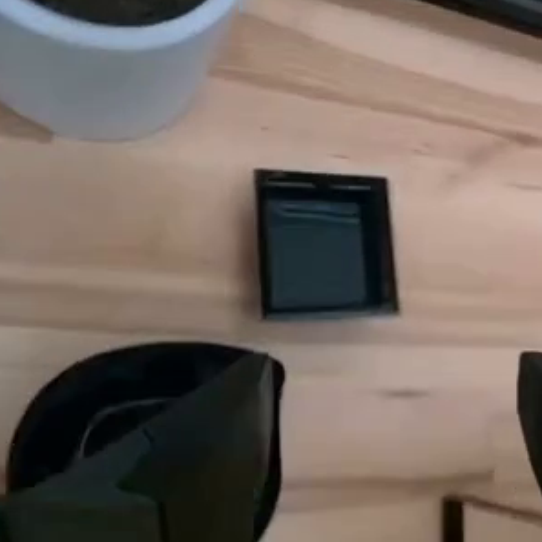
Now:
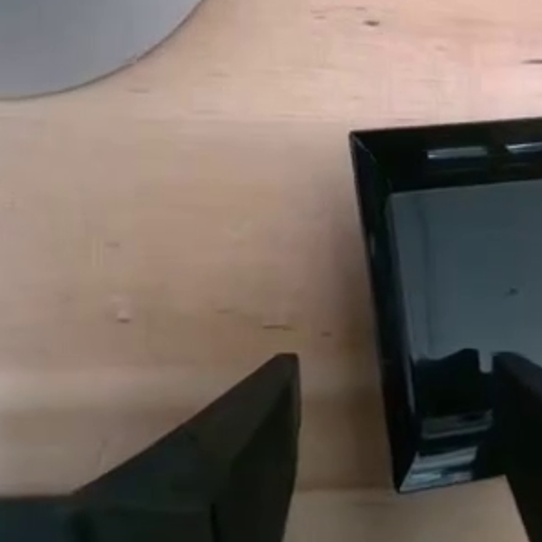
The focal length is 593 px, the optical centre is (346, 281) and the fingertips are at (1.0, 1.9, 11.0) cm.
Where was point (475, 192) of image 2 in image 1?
[305, 206]
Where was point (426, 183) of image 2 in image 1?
[286, 197]
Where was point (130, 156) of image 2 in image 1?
[150, 173]
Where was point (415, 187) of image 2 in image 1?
[281, 198]
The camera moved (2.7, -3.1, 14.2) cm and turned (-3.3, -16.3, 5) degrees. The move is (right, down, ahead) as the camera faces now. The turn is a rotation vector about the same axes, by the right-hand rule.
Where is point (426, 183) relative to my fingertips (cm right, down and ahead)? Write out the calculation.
In image 1: (286, 197)
Lens distortion: small, but the point shifts too little to triangulate reliably
Depth by eye: about 11.1 cm
Right of the camera = (x - centre x) * depth / focal length = (426 - 346) * 11.1 / 593 = 1.5 cm
Down from the camera = (y - centre y) * depth / focal length = (183 - 281) * 11.1 / 593 = -1.8 cm
From the fingertips = (right, down, depth) - fingertips = (1.5, -1.8, 11.1) - (1.0, 1.9, 11.0) = (0.5, -3.7, 0.1) cm
Between the fingers? no
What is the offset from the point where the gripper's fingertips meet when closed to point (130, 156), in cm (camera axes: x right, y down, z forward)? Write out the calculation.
In image 1: (150, 173)
Lens distortion: small
Without the rotation = (150, 173) rotated by (3.3, 16.3, -5) degrees = (314, 153)
Parallax in x = 314 - 130 = 184 px
Pixels from centre = 314 - 346 = -32 px
Depth = (focal length * move right - pixels from centre * move ahead) / parallax = (593 * 2.7 - (-32) * 14.2) / 184 = (1601.1 - (-454.4)) / 184 = 2055.5 / 184 = 11.2 cm
Right of the camera = (x - centre x) * depth / focal length = (130 - 346) * 11.2 / 593 = -4.1 cm
Down from the camera = (y - centre y) * depth / focal length = (156 - 281) * 11.2 / 593 = -2.4 cm
From the fingertips = (right, down, depth) - fingertips = (-4.1, -2.4, 11.2) - (1.0, 1.9, 11.0) = (-5.1, -4.3, 0.2) cm
Between the fingers? no
